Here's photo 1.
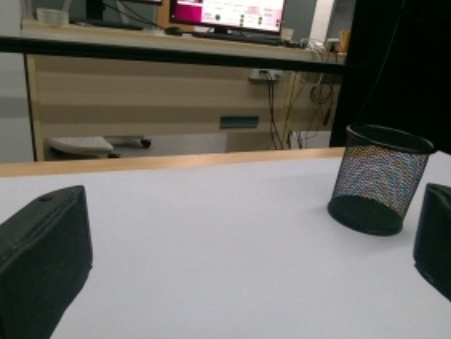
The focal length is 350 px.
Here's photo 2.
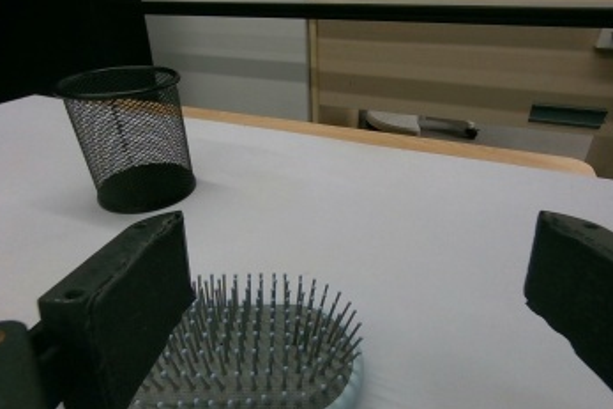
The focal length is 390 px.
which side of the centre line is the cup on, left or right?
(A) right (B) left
(B) left
